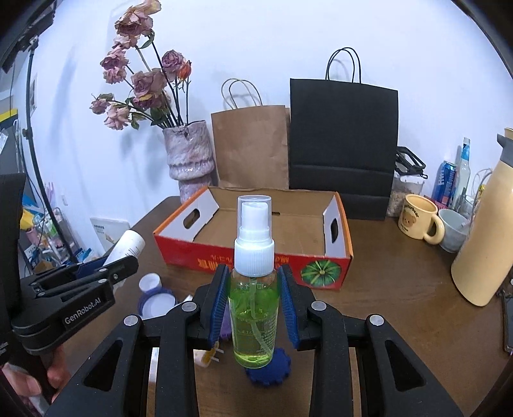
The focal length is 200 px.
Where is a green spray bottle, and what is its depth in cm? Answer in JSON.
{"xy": [253, 297], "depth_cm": 9.8}
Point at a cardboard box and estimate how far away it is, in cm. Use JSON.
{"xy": [310, 230], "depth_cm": 41.2}
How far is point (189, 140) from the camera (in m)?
0.444
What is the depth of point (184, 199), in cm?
54.3
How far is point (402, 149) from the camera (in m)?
0.392
